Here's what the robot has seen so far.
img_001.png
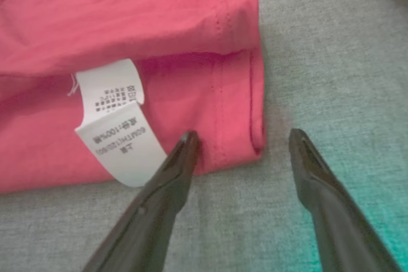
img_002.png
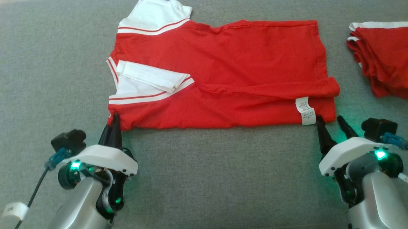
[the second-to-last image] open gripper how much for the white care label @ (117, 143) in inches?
1.0 inches.
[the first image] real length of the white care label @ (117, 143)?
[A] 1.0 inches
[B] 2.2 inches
[B] 2.2 inches
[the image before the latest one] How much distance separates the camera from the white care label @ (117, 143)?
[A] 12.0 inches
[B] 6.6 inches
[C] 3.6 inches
[C] 3.6 inches
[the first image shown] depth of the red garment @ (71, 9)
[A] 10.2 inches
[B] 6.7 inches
[B] 6.7 inches
